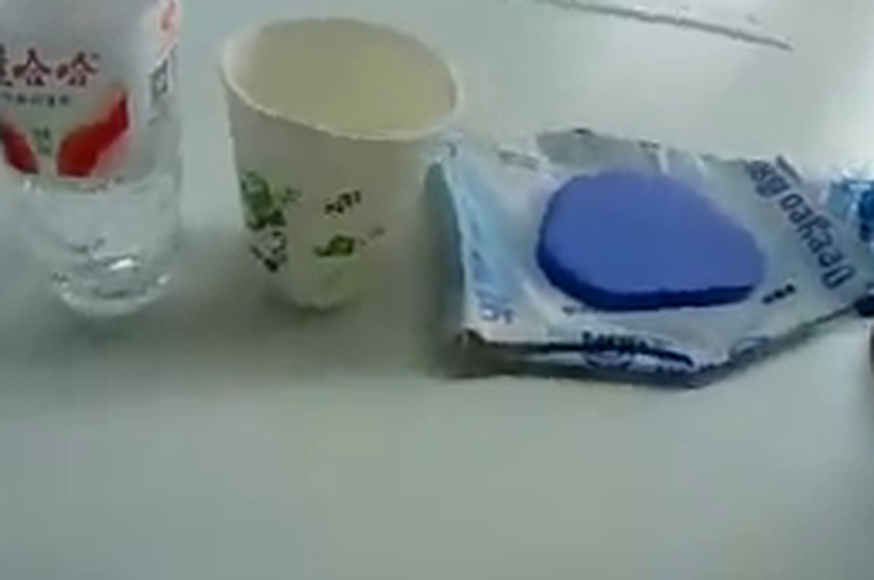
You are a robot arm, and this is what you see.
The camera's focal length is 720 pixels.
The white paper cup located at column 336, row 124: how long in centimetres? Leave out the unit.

9.5

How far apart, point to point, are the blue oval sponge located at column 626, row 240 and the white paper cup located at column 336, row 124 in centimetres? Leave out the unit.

12.7

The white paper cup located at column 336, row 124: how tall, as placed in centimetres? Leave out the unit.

8.0

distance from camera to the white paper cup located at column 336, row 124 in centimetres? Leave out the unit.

24.2

